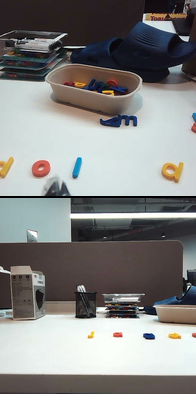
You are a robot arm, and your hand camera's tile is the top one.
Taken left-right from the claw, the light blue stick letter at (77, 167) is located 0.4 centimetres to the right.
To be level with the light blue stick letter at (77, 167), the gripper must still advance 13.4 centimetres.
